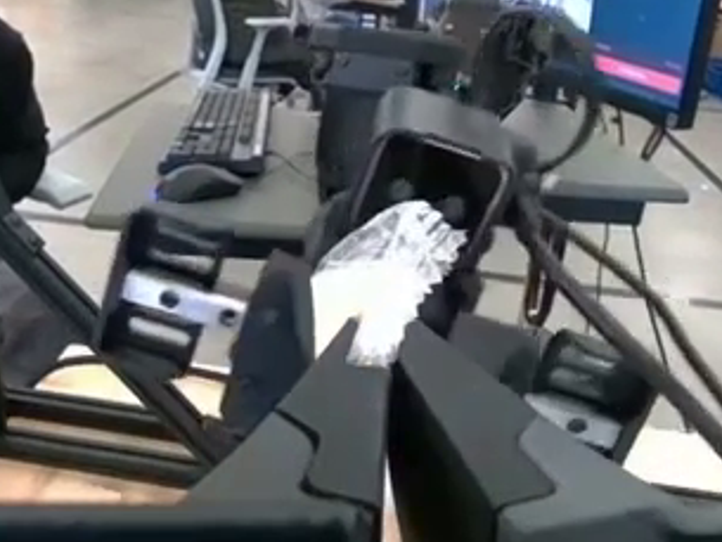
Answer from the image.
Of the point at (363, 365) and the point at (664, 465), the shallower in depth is the point at (363, 365).
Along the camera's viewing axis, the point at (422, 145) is 9.9 inches out.
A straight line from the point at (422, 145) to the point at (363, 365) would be 6.8 inches long.
